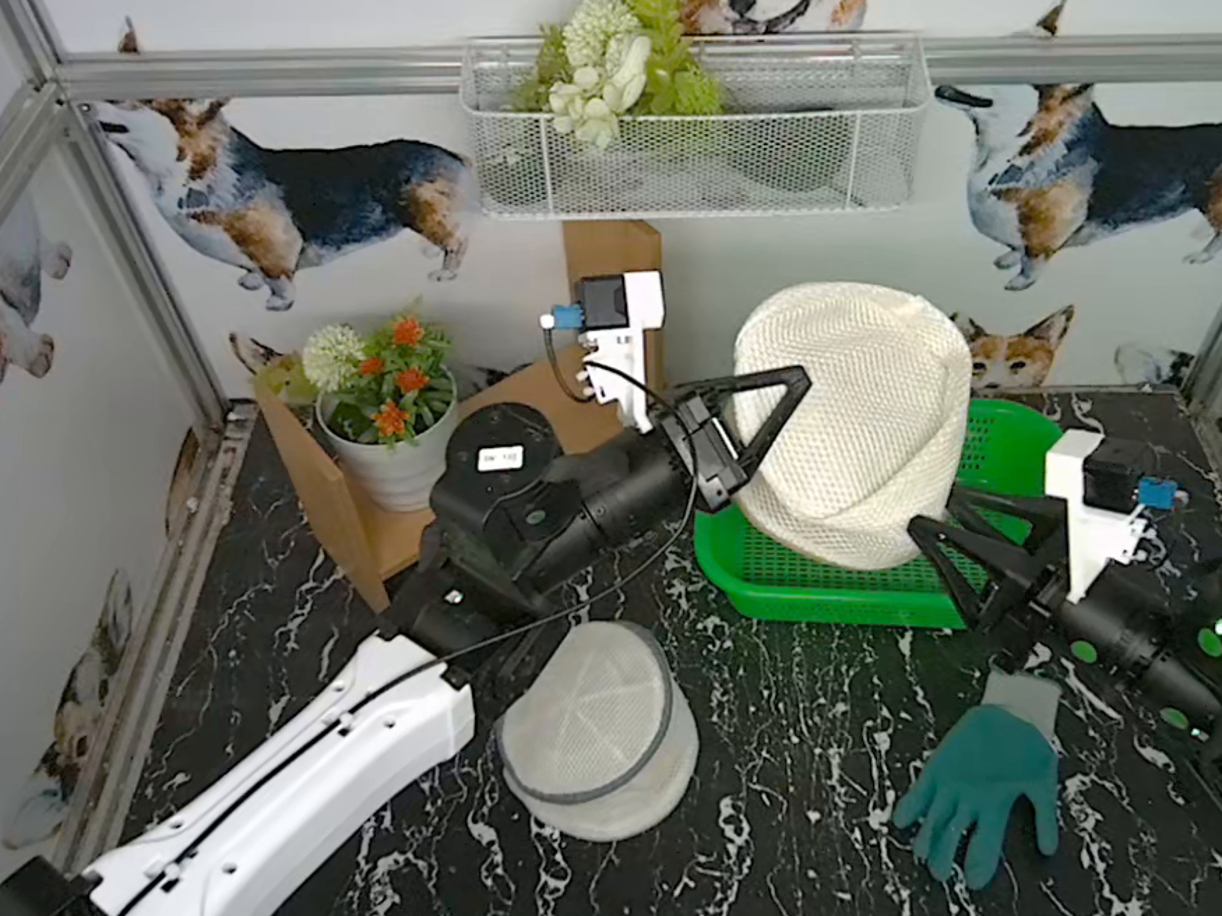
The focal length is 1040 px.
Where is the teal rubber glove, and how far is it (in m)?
(1000, 754), 0.950 m
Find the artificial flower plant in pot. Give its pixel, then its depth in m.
(387, 381), 0.944 m
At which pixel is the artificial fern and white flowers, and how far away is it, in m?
(611, 56), 0.807 m
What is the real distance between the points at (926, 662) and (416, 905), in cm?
51.4
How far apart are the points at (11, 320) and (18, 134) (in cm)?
15.5
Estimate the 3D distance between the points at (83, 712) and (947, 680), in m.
0.826
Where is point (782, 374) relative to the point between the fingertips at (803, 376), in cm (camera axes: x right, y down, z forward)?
-1.4, 0.0, -0.9
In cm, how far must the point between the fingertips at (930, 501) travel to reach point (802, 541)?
9.7
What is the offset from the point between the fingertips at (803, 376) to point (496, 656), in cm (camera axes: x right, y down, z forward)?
-17.0, 15.5, -8.7
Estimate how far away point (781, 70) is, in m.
0.932
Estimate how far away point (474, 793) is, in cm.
93.2
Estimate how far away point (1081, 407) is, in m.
1.237
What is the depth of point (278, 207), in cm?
107.1
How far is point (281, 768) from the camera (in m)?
0.478
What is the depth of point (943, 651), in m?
1.020
